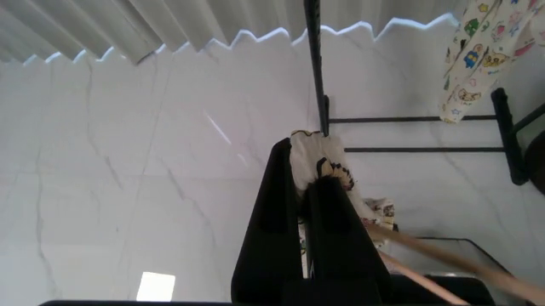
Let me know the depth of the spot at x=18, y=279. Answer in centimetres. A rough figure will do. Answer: around 125 centimetres
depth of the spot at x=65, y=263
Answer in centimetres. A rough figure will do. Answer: around 124 centimetres
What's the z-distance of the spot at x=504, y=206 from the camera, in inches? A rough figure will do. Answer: around 39 inches
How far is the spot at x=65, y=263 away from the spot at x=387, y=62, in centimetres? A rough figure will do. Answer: around 178 centimetres
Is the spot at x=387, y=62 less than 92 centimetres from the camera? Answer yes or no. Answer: no
